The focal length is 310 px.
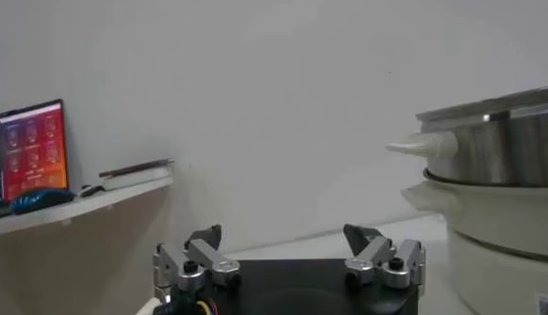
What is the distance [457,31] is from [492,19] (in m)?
0.071

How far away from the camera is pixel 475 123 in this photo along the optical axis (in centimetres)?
25.4

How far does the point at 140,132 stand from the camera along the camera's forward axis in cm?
73.0

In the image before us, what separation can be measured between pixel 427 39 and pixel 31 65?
0.941 meters

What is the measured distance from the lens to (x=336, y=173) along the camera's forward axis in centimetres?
68.1

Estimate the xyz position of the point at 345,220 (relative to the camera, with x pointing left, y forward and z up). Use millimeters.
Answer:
(-157, 687, -138)

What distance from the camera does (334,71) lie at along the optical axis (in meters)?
0.672

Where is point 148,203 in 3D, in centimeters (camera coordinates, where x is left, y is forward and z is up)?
(30.2, 73.3, -10.9)

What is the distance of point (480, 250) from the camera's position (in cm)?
27.4

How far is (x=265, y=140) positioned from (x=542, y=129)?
520mm

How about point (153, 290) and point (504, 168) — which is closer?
point (504, 168)

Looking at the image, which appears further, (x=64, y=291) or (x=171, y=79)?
(x=64, y=291)

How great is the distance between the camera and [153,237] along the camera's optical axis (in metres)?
0.734

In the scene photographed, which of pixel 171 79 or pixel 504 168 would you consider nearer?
pixel 504 168

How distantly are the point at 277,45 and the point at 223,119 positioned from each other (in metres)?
0.202

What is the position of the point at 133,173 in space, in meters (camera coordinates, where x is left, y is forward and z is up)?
(0.303, 0.656, -0.033)

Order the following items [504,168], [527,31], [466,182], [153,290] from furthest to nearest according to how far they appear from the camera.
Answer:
[153,290], [527,31], [466,182], [504,168]

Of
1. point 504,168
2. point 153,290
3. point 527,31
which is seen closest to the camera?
point 504,168

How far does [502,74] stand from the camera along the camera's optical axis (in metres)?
0.635

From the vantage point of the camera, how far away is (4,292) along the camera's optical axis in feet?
2.579

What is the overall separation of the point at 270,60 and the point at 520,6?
1.683ft

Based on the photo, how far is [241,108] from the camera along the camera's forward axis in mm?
699

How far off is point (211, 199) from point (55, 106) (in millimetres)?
459
